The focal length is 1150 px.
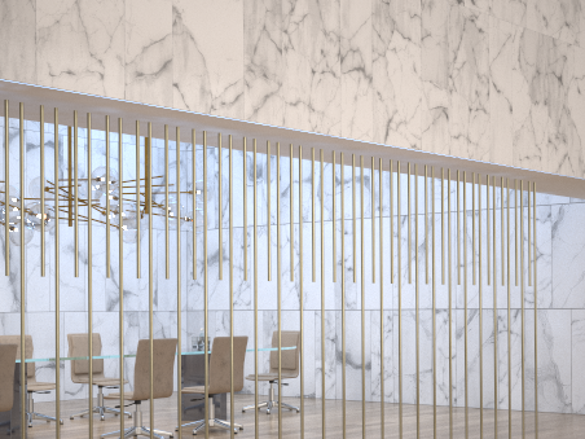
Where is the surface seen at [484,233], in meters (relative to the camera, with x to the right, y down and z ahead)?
(2.42, 0.18, 14.43)

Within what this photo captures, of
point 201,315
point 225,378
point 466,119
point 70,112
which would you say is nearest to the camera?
point 70,112

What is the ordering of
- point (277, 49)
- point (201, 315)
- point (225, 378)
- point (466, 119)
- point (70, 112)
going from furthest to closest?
point (201, 315)
point (225, 378)
point (466, 119)
point (277, 49)
point (70, 112)

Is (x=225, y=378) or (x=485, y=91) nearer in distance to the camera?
(x=485, y=91)

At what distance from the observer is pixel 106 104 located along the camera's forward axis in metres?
6.93

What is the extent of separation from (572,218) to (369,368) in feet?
11.8

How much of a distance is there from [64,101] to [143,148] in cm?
1069

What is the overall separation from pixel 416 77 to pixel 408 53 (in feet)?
0.63

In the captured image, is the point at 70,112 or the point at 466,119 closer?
the point at 70,112

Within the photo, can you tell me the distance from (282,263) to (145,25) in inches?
390

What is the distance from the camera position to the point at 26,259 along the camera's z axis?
1576 cm

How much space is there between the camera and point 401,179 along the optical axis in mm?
15336

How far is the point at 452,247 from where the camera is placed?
14.7m

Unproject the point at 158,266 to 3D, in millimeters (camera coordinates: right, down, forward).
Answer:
(-2049, 717, 17569)

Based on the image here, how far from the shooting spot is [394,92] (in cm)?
880

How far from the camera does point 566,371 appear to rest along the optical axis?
13.6 metres

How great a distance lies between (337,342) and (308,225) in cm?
173

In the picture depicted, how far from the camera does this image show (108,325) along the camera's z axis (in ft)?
55.0

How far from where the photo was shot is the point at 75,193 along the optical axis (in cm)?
681

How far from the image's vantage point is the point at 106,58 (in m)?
6.71

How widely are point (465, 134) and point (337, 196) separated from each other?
661 cm

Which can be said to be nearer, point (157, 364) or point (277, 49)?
point (277, 49)

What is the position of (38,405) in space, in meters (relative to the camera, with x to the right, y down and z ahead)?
(-3.39, 2.48, 15.18)
